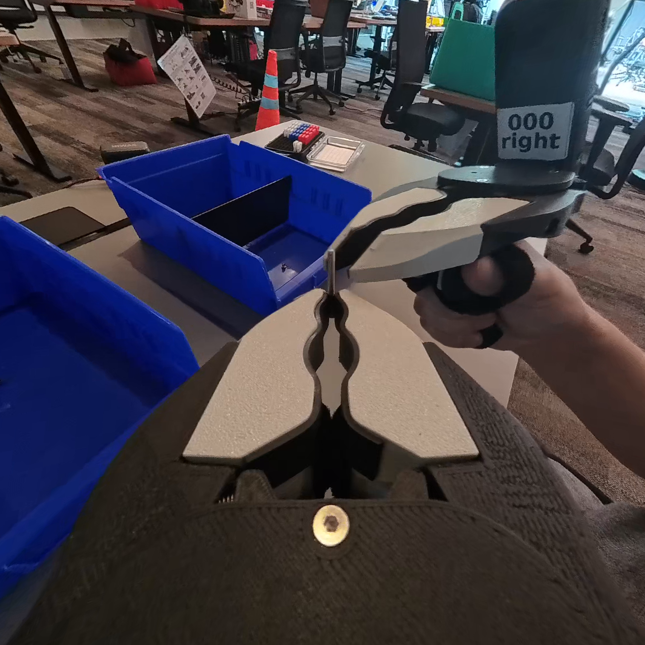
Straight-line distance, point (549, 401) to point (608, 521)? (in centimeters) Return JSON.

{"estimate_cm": 106.9}

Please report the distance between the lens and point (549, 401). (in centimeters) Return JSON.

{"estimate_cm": 115.7}

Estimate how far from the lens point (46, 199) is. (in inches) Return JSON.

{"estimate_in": 20.3}

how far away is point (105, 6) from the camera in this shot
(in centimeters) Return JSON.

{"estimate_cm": 283.5}

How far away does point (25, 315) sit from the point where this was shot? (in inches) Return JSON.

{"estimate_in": 13.8}

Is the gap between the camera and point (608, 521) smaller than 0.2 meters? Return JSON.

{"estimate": false}

